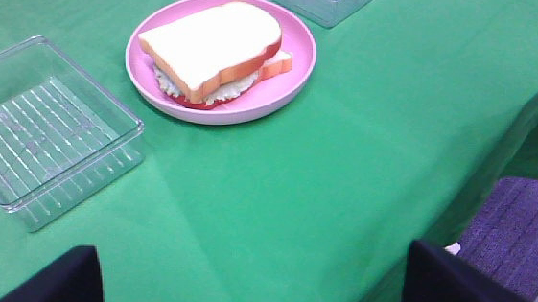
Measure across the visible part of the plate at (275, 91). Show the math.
Actual span ~ 20.6 cm
Opposite edges: (126, 59), (315, 59)
Span in the image = 315 - 126 = 189 px
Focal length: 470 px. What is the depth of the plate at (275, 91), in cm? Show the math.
Distance = focal length * actual span / span in the image = 470 * 20.6 / 189 = 51.2 cm
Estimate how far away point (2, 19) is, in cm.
61.9
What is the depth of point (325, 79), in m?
0.539
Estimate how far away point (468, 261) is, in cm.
114.2
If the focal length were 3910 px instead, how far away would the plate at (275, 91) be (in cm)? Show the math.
Distance = focal length * actual span / span in the image = 3910 * 20.6 / 189 = 426.2 cm
